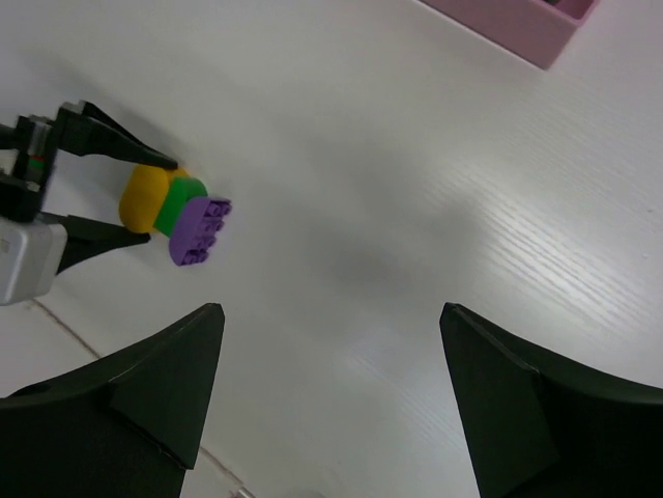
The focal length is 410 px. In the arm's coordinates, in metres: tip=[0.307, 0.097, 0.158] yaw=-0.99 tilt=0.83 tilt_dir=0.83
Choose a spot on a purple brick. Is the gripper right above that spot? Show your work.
Purple brick: pixel (199, 225)
Going straight down, the gripper lands at: (391, 269)
Gap right in the image ≈ -0.154 m
Gap up in the image ≈ 0.035 m
Image right, in the arm's axes = (cos(yaw), sin(yaw)) = (cos(-0.99), sin(-0.99)) = (0.549, -0.836)
Image up, in the arm's axes = (-sin(yaw), cos(yaw)) = (0.836, 0.549)
Move = gap right × image right + gap up × image up = -0.154 × (0.549, -0.836) + 0.035 × (0.836, 0.549) = (-0.055, 0.148) m
New position = tip + move = (0.307, 0.097) + (-0.055, 0.148) = (0.252, 0.245) m
Length of the move = √((-0.055)² + 0.148²) = 0.158 m
Lined up (within 0.02 m)? 0.158 ≥ 0.02, so no
